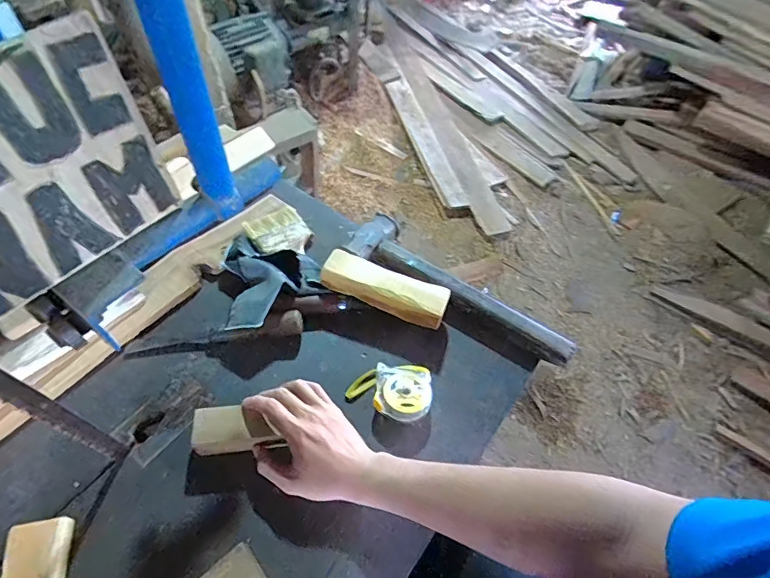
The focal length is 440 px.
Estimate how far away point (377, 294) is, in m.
0.592
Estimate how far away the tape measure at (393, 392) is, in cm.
54.4
